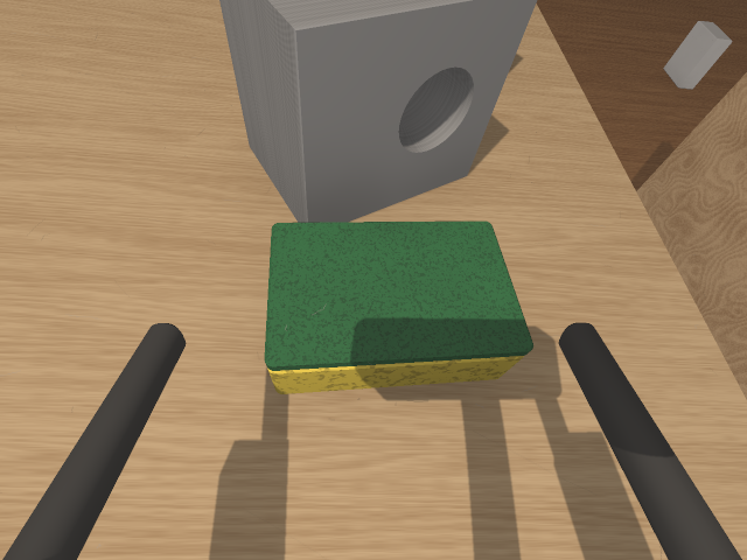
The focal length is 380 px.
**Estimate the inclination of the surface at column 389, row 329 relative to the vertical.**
90°

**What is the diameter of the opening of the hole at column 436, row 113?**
41 millimetres

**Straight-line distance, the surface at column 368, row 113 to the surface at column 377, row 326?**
84 millimetres

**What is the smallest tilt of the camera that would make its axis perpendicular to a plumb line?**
57°

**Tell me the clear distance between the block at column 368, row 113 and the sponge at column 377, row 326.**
18 millimetres

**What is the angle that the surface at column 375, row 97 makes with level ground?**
90°

